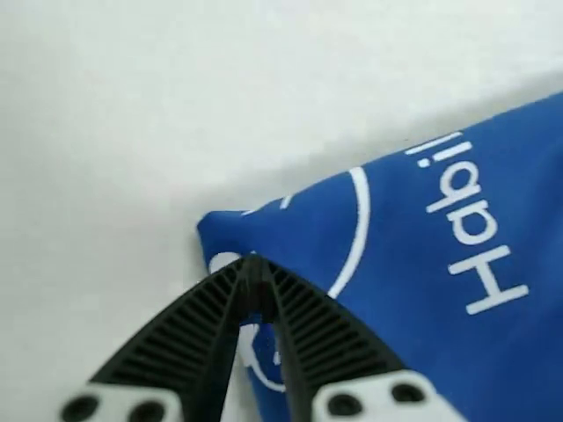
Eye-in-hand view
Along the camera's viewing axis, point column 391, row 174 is 14.5 centimeters out.
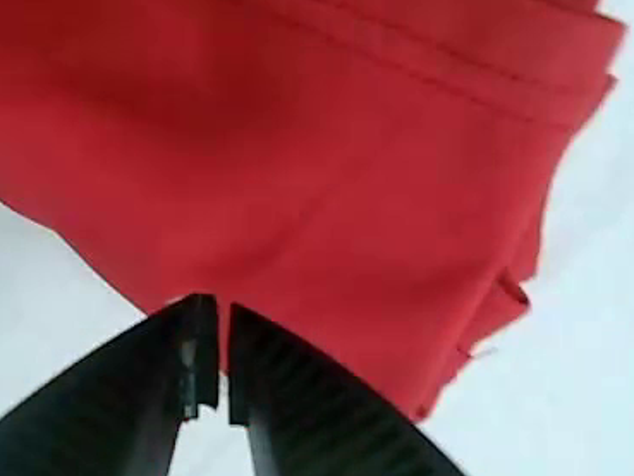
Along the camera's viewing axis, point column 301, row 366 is 11.6 centimeters out.
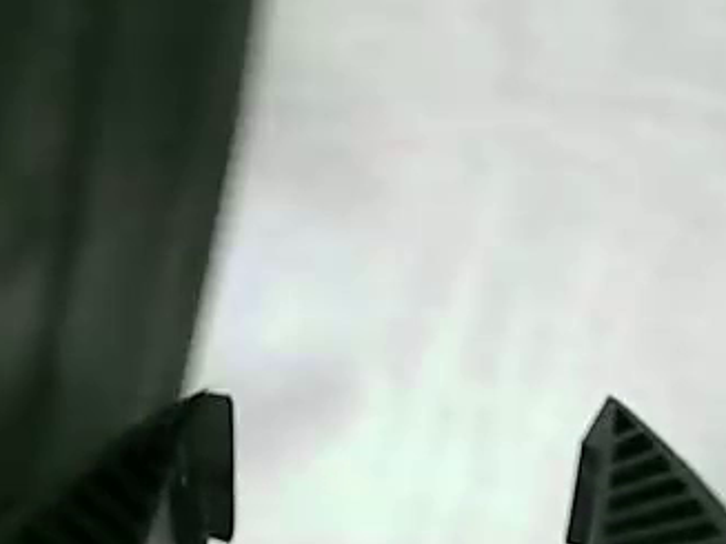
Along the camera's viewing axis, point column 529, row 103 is 14.5 centimeters out.
